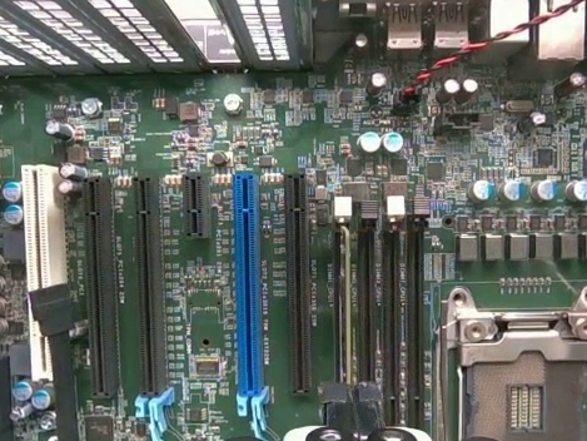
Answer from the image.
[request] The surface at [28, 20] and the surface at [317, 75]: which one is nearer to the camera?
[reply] The surface at [28, 20]
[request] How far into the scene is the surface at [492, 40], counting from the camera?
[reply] Around 0.16 metres
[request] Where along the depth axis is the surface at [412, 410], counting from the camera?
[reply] Around 0.20 metres
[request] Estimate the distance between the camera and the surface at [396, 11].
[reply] Around 0.19 metres
